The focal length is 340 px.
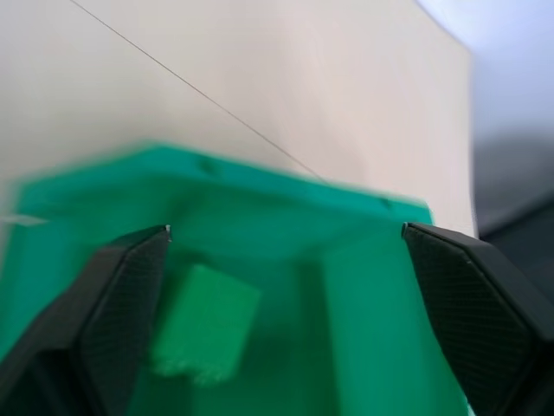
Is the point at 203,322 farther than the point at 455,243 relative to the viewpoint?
Yes

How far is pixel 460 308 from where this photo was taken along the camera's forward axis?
0.073m

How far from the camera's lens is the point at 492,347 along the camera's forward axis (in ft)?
0.208

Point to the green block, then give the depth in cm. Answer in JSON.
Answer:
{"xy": [203, 333], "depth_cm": 15.6}

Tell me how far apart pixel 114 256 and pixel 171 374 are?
0.107 metres

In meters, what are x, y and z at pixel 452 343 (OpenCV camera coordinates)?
(0.040, 0.031, 0.076)

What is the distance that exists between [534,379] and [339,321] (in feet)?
0.519

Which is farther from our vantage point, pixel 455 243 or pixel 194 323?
pixel 194 323

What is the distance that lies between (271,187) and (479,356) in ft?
0.279

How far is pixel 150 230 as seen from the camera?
9.1 centimetres

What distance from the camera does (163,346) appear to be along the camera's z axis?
0.478ft

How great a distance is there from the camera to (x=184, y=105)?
0.228 meters

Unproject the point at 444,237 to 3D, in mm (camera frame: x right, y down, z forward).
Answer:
(41, 7, 81)

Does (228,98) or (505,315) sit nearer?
(505,315)

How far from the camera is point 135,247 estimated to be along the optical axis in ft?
0.249

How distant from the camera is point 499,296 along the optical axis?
62 millimetres

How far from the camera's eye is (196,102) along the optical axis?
23.4cm

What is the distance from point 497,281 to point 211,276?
12.7cm
